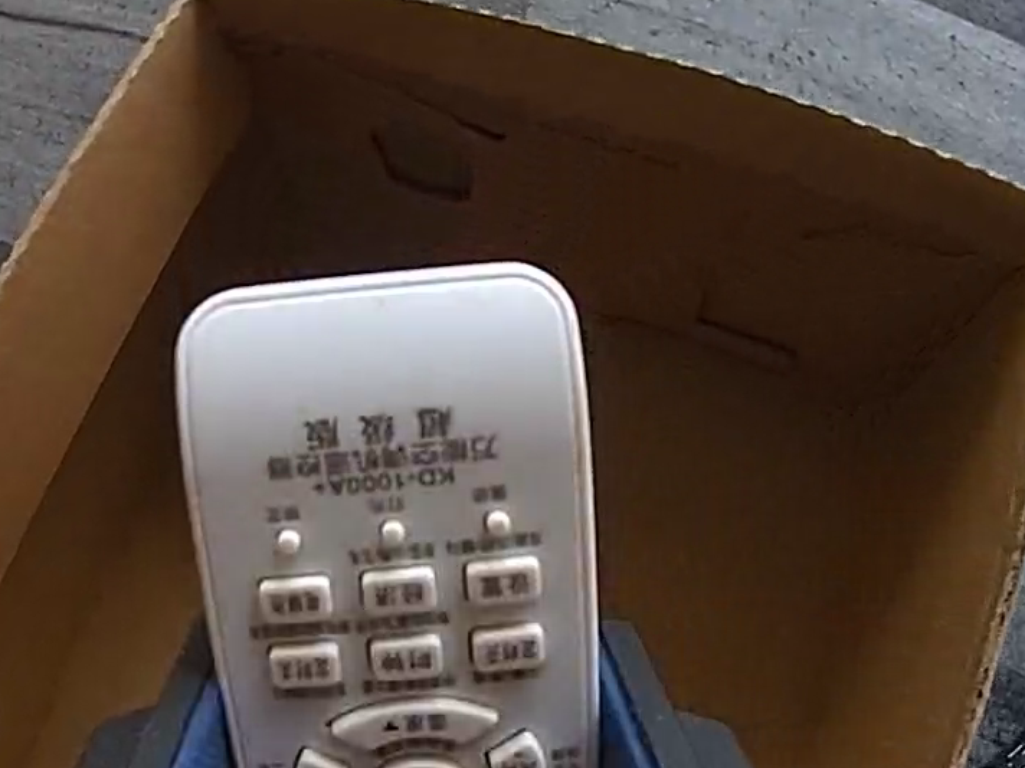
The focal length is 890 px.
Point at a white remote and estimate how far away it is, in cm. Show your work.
Location: (389, 443)
Edge pixels: (226, 707), (595, 671)
Size in pixels = sqrt((595 - 226)^2 + (707 - 671)^2) = 371 px
Physical size ≈ 4.5 cm
Distance from the camera = focal length * physical size / size in pixels = 890 * 4.5 / 371 = 10.8 cm
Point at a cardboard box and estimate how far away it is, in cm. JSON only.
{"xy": [821, 314], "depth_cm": 22.2}
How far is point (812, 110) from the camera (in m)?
0.161
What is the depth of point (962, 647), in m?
0.138
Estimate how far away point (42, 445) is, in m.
0.199
